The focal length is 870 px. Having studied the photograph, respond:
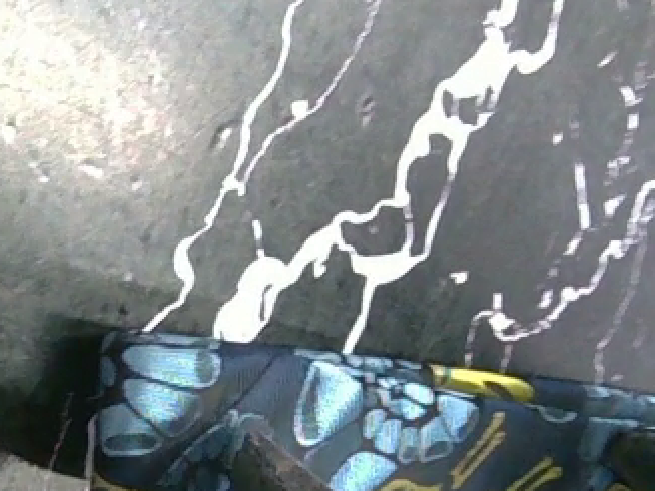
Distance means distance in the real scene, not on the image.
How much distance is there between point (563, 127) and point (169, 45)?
4.17 inches

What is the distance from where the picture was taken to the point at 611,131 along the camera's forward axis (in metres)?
0.23

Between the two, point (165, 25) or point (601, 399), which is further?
point (601, 399)

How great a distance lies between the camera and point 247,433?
0.14m

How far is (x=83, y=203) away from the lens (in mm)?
144

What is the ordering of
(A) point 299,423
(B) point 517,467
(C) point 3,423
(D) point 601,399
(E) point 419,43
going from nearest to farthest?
(C) point 3,423, (A) point 299,423, (E) point 419,43, (B) point 517,467, (D) point 601,399

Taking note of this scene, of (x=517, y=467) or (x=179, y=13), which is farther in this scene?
(x=517, y=467)

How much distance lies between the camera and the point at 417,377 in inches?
7.60

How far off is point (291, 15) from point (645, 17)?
0.10 metres

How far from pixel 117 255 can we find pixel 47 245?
14 millimetres

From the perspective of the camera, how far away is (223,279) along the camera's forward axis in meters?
0.17

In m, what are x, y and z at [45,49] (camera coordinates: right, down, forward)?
(-0.045, -0.032, 0.135)

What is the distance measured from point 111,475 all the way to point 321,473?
0.05m

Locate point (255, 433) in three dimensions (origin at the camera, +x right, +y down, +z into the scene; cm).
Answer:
(-1.2, 3.1, 14.3)

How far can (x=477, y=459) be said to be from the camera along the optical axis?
20.5 centimetres

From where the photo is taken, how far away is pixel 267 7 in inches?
6.36

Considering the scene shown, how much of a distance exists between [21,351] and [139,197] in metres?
0.03

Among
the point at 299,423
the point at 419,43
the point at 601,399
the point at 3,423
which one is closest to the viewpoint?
the point at 3,423

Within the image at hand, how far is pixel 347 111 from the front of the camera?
0.584ft

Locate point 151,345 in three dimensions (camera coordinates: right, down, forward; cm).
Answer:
(-3.0, 1.7, 14.5)

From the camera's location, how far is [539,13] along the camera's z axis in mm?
207

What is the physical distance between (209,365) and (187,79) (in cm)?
5.0

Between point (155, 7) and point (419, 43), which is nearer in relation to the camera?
point (155, 7)
